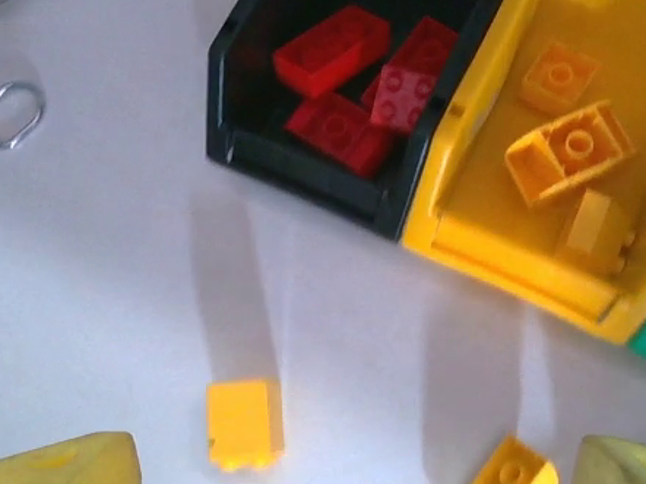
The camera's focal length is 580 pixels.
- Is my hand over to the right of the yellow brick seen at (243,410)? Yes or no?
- yes
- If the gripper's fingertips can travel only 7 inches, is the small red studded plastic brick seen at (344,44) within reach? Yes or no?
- no
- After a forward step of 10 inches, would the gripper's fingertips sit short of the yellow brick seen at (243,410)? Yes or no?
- no
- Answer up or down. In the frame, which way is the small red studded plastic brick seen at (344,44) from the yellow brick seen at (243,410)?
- up
